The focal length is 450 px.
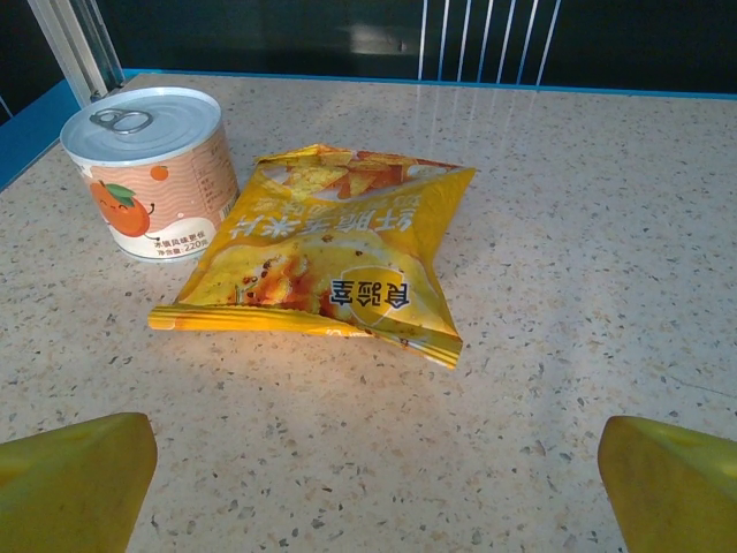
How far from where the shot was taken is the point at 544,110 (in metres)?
0.361

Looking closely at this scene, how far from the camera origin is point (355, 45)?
0.415m

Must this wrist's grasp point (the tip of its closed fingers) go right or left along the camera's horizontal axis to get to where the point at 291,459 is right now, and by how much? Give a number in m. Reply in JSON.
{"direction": "left", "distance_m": 0.030}

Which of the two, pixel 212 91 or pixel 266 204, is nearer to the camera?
pixel 266 204

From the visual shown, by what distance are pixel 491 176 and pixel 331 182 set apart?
11.9 centimetres

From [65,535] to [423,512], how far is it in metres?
0.116

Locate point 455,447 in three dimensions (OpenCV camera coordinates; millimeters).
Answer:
(33, 65, 170)

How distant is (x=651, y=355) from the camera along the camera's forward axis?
198 millimetres

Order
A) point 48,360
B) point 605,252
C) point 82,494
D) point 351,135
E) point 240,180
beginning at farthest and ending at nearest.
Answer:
1. point 351,135
2. point 240,180
3. point 605,252
4. point 48,360
5. point 82,494

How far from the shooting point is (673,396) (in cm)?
18.4

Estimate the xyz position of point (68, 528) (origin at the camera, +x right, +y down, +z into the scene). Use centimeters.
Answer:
(-4.7, 3.9, 6.9)

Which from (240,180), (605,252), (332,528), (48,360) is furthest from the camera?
(240,180)

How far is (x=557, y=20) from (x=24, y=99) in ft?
1.527

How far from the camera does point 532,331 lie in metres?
0.208

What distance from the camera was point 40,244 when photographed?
25.2 cm

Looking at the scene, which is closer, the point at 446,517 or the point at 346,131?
the point at 446,517

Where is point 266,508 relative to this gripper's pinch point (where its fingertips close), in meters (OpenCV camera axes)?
(-0.037, 0.047, 0.063)

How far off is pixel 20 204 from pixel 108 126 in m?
0.111

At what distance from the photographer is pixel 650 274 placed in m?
0.232

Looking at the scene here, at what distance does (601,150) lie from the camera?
0.318 metres

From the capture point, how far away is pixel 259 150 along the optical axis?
320 mm

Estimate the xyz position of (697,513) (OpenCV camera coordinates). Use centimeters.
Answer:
(4.9, 3.6, 6.7)

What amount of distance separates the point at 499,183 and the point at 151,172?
0.668ft

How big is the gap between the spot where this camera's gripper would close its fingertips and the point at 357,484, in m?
0.080

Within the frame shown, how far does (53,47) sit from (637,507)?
0.529 metres

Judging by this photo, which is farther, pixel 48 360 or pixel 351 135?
pixel 351 135

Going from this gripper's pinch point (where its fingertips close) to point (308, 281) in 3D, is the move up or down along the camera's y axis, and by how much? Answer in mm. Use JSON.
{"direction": "up", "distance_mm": 32}
